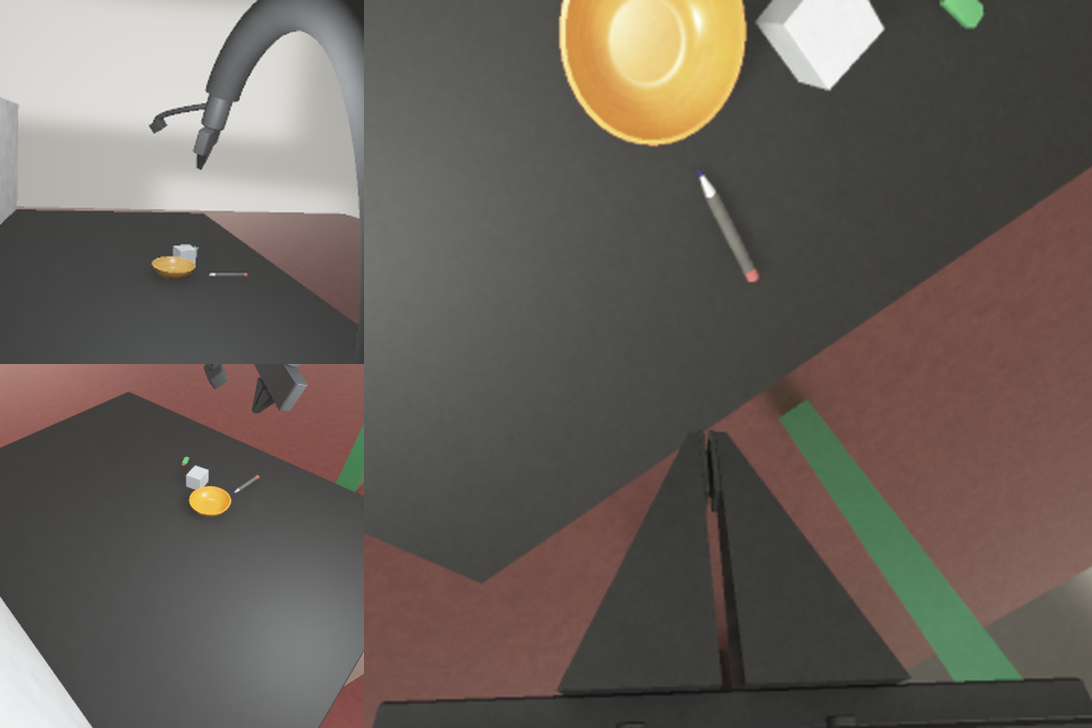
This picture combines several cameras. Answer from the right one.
Prompt: From the tips of the fingers, how far is it to the block at pixel column 821, row 21?
Response: 31cm

Prompt: Relative to the hand, does the pen at pixel column 729, row 229 fall on the left or right?
Response: right

Prompt: whats the distance to the plug at pixel column 959, row 1 from the gripper fingers
Response: 42cm

Prompt: Please estimate how far the pen at pixel column 729, row 229 lies ahead of the gripper tips along its pointing axis.
Response: 28cm

